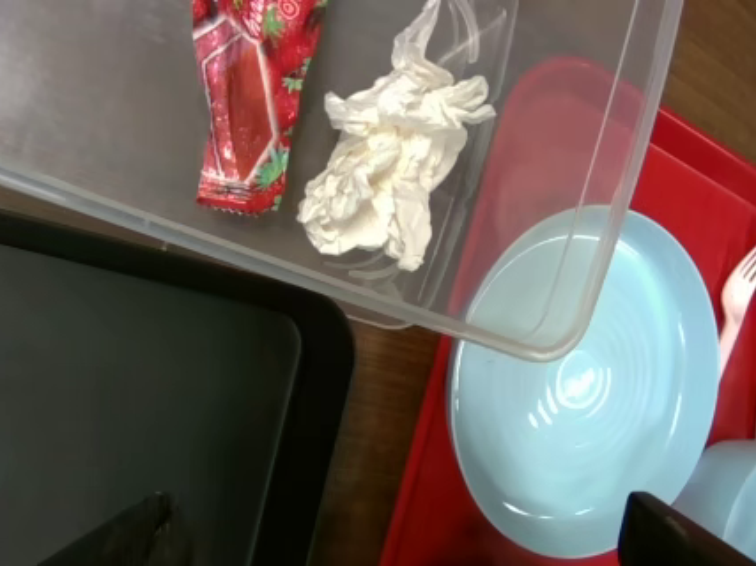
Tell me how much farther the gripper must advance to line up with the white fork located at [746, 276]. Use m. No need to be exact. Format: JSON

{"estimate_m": 0.27}

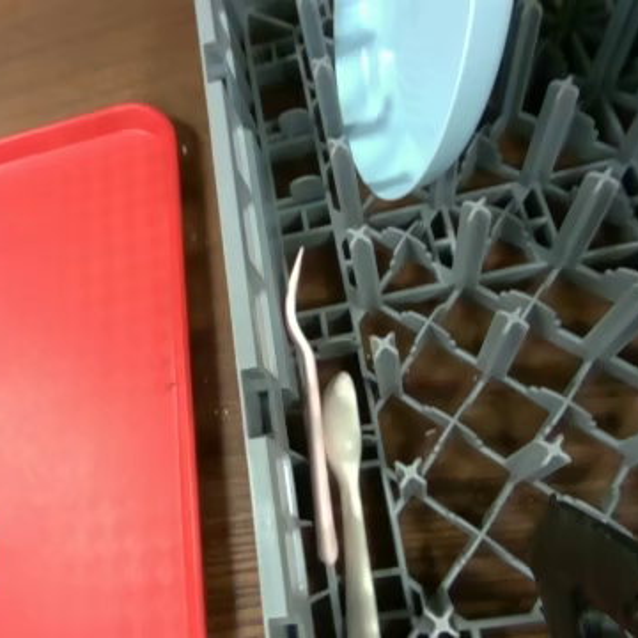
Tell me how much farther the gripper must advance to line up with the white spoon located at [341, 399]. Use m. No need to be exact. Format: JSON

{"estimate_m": 0.18}

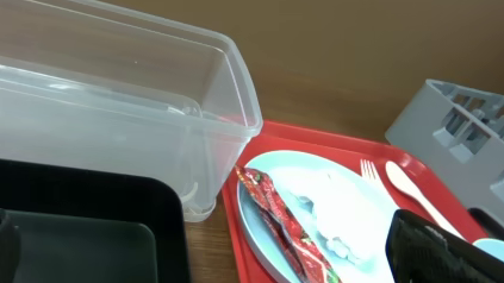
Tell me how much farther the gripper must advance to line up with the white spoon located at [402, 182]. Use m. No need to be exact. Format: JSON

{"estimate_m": 0.30}

